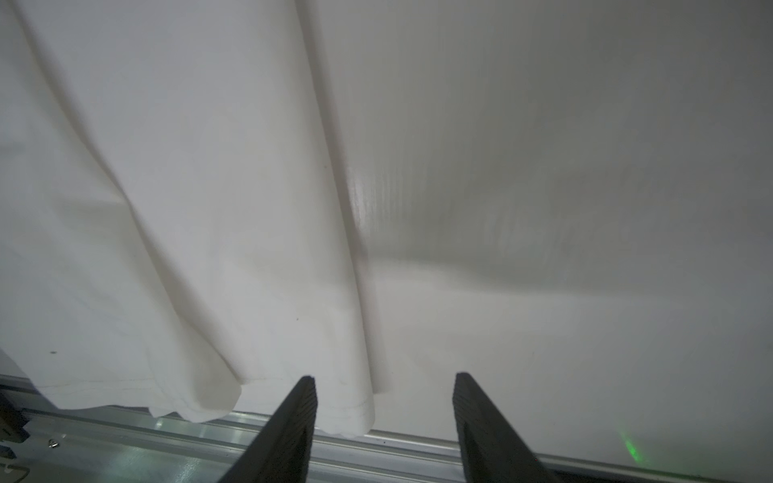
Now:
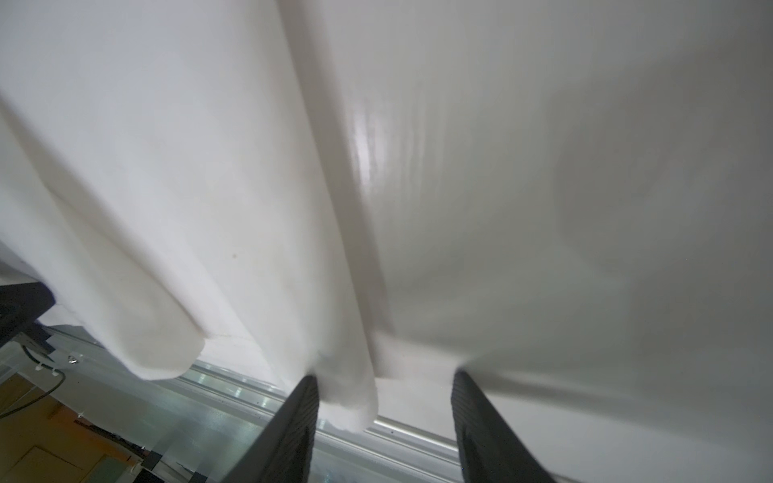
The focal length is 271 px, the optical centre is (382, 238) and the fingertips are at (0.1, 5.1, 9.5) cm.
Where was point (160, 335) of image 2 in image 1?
[212, 384]
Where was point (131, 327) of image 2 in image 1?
[203, 379]
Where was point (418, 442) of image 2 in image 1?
[411, 447]
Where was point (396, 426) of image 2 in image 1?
[389, 436]
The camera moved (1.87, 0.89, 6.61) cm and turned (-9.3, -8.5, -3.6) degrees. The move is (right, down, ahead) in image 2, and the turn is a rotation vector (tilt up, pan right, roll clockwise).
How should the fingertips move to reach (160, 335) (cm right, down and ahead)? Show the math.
In image 1: (212, 384)
Lens distortion: small
Corrected for the turn = (212, 384) rotated by (9.3, 8.5, 3.6) degrees = (266, 315)
Shift in x = 266 - 160 = 106 px
Pixels from centre = 266 - 382 = -116 px
Depth = (focal length × move right - pixels from centre × move ahead) / shift = (271 × 1.87 - (-116) × 6.61) / 106 = (506.77 - (-766.76)) / 106 = 1273.53 / 106 = 12.0 cm
Right of the camera ≈ -9.9 cm
Down from the camera ≈ 4.0 cm
Offset = (right, down, depth) - fingertips = (-9.9, 4.0, 12.0) - (0.1, 5.1, 9.5) = (-10.0, -1.1, 2.5) cm
Would closing now pinch that exact spot? no
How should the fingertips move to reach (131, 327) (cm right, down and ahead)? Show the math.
In image 1: (203, 379)
Lens distortion: small
Corrected for the turn = (203, 379) rotated by (9.3, 8.5, 3.6) degrees = (259, 310)
Shift in x = 259 - 131 = 128 px
Pixels from centre = 259 - 382 = -123 px
Depth = (focal length × move right - pixels from centre × move ahead) / shift = (271 × 1.87 - (-123) × 6.61) / 128 = (506.77 - (-813.03)) / 128 = 1319.8 / 128 = 10.3 cm
Right of the camera ≈ -9.6 cm
Down from the camera ≈ 3.2 cm
Offset = (right, down, depth) - fingertips = (-9.6, 3.2, 10.3) - (0.1, 5.1, 9.5) = (-9.7, -1.9, 0.8) cm
Would closing now pinch that exact spot? no
